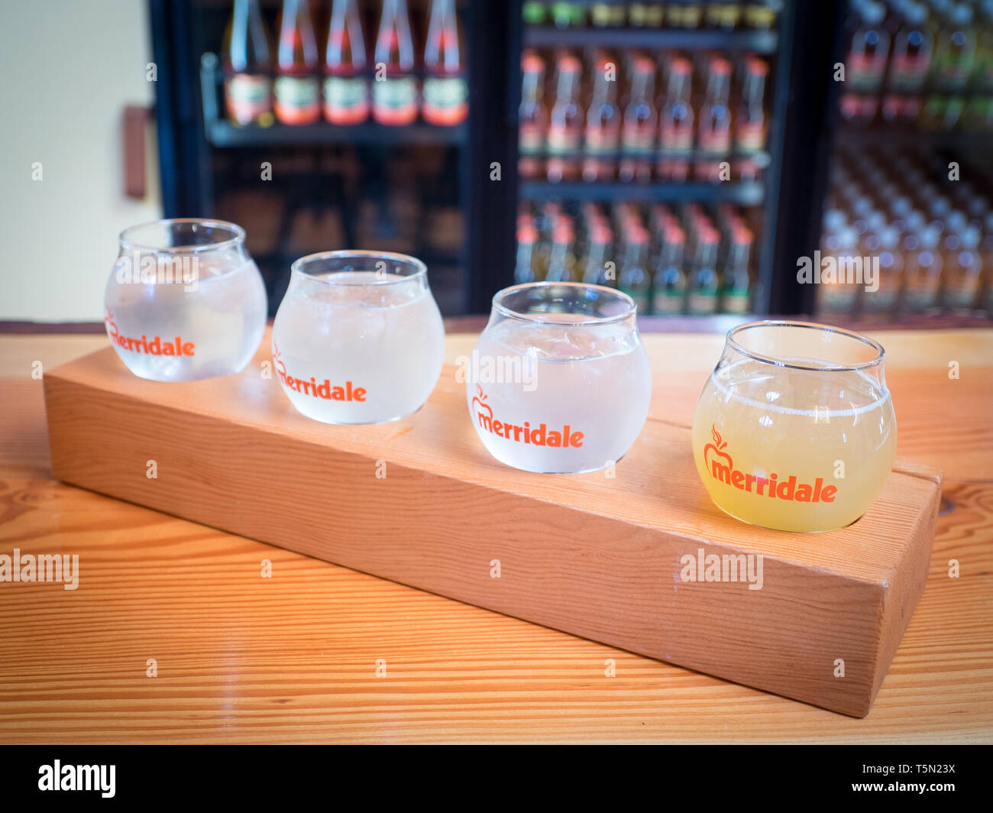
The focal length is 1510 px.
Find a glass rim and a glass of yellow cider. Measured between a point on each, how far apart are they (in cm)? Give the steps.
Glass rim: pixel (810, 327), depth ≈ 57.4 cm
Glass of yellow cider: pixel (795, 426), depth ≈ 52.8 cm
Gap across the image ≈ 4.0 cm
Depth gap = 57.4 − 52.8 = 4.6 cm
Total distance = √(gap across the image² + depth gap²) = √(4.0² + 4.6²) = 6.1 cm
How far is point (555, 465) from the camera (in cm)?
58.3
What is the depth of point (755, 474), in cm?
53.8
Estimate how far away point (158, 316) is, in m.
0.639
